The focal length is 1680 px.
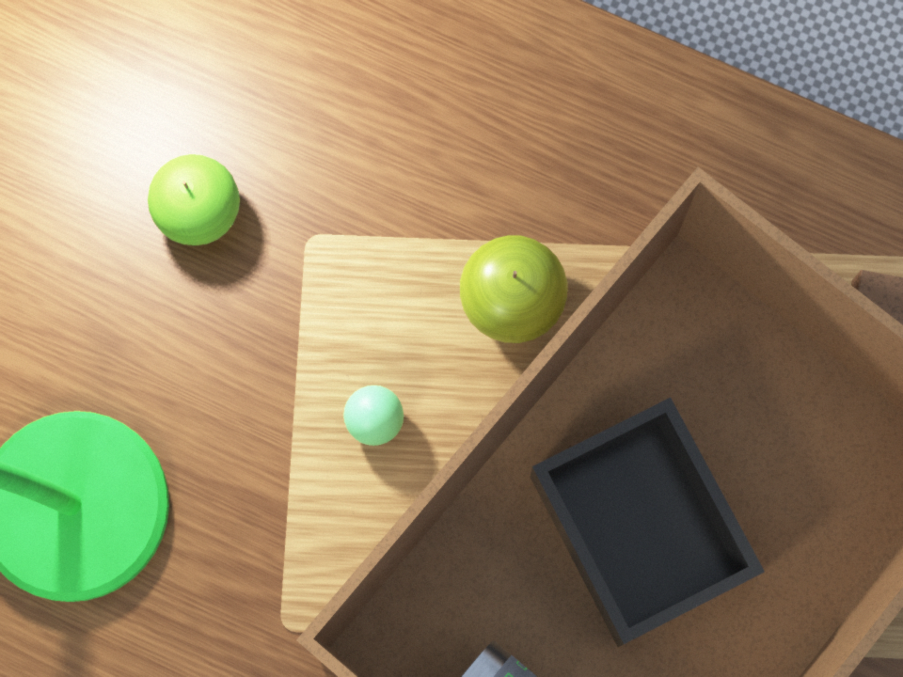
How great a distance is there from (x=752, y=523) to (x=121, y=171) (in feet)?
1.631

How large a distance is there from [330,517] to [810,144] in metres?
0.422

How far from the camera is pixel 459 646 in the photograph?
3.610 ft

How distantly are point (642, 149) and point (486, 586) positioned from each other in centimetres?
32.4

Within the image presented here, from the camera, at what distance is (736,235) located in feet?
3.536

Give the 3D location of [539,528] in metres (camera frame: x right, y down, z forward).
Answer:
(0.058, 0.126, 1.116)

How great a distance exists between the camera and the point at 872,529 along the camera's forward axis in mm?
1113

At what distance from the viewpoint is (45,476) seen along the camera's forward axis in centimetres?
111.5

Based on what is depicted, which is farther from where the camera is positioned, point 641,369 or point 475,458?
point 641,369

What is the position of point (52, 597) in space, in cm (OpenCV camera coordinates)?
(-26.1, 17.0, 110.1)

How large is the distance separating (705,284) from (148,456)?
395 millimetres

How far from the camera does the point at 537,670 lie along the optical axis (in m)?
1.096

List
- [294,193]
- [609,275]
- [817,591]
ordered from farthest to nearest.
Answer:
[294,193] → [817,591] → [609,275]

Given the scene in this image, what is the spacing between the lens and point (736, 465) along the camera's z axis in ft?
3.687

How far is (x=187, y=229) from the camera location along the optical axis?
112.3 cm

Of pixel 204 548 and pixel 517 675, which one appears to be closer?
pixel 517 675

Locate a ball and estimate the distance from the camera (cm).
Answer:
(373, 415), 109.8 cm

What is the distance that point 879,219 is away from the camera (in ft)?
3.821
